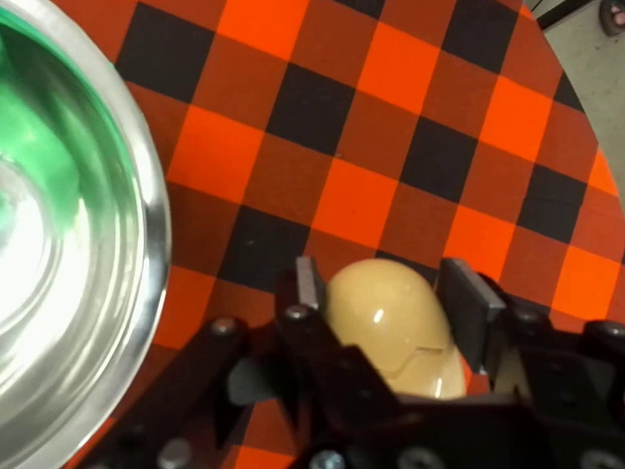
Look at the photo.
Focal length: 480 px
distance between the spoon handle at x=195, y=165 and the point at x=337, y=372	No spoon handle in view.
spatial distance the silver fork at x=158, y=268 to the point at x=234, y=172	Not in view.
